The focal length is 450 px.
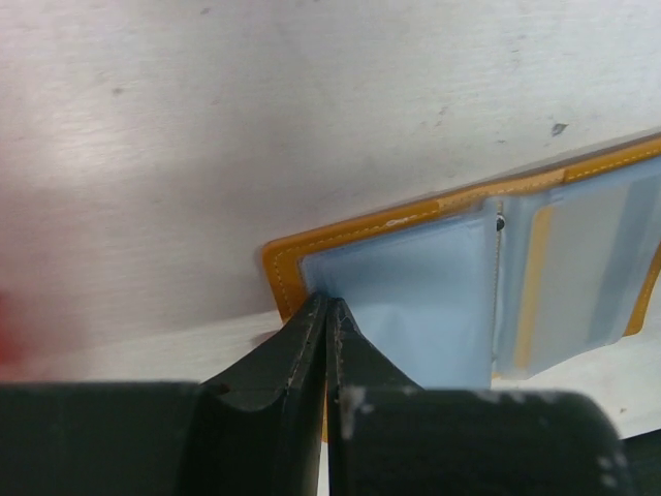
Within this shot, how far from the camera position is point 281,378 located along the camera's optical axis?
7.9 centimetres

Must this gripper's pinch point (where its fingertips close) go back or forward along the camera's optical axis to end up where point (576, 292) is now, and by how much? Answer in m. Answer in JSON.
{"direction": "forward", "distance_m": 0.033}

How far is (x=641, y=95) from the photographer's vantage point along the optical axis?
0.140 m

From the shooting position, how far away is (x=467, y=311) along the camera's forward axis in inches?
6.67

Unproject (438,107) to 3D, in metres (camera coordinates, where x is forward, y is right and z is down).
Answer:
(0.127, 0.031, -0.040)

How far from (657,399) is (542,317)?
153mm

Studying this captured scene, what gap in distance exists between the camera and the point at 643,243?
0.581 ft

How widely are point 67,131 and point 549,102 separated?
0.133 metres

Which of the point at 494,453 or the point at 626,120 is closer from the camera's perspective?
the point at 494,453

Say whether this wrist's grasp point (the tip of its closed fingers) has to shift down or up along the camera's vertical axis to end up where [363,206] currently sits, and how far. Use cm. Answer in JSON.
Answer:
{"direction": "up", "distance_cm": 3.2}

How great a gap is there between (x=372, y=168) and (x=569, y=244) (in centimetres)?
8.8

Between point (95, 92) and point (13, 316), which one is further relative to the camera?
point (13, 316)

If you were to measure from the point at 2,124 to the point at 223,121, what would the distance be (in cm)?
4.9

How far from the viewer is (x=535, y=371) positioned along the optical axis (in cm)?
20.9

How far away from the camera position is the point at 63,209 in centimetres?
11.7

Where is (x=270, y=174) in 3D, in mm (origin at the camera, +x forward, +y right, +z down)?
(126, -17, -21)

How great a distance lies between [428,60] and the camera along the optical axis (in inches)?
4.65

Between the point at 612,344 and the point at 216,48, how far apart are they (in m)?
0.225

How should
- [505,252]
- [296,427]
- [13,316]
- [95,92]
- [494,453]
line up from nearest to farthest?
[494,453] → [296,427] → [95,92] → [13,316] → [505,252]

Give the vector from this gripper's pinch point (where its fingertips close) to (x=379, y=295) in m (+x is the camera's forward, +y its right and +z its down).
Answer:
(0.006, 0.018, -0.002)

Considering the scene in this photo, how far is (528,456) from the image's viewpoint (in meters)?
0.029

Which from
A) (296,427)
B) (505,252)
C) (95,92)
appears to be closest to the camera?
(296,427)

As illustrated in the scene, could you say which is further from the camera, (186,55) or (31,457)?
(186,55)

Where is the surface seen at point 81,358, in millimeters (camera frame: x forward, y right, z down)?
(146, -81, 36)

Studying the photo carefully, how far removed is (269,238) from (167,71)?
5.3 centimetres

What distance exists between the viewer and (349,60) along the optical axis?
114 mm

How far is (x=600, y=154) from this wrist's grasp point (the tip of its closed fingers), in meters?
0.106
